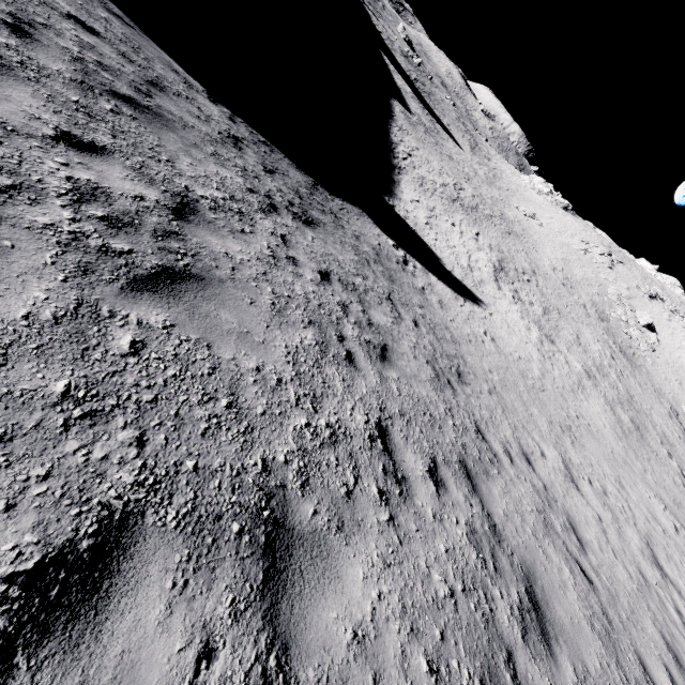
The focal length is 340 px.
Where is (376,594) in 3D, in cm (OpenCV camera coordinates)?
(27, 200, 272)

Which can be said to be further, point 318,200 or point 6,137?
point 318,200

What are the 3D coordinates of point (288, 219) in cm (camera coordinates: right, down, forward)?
(-120, -273, 763)

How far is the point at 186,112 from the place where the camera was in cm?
712

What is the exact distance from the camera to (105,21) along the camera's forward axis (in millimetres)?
6684

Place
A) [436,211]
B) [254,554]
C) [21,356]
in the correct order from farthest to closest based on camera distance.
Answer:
[436,211]
[254,554]
[21,356]

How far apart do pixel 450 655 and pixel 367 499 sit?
1.35 meters

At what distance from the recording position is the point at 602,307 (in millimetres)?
42281

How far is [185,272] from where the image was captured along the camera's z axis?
142 inches

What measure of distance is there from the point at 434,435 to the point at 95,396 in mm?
4794

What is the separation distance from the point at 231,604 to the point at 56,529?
101cm

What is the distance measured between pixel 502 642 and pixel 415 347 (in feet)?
18.9

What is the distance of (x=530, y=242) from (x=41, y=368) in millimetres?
49890

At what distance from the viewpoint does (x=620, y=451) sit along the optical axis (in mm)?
16531

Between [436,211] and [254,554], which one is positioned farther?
[436,211]

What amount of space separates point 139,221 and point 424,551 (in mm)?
4516

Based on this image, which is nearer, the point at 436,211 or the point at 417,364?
the point at 417,364

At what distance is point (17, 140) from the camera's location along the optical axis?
9.91ft

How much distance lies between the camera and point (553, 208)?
6431 cm

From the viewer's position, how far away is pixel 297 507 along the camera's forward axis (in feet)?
8.94

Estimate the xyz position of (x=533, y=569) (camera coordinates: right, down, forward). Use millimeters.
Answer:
(2759, 3284, 4945)

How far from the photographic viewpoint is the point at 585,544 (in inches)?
288

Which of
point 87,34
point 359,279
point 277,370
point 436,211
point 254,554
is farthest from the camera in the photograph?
point 436,211
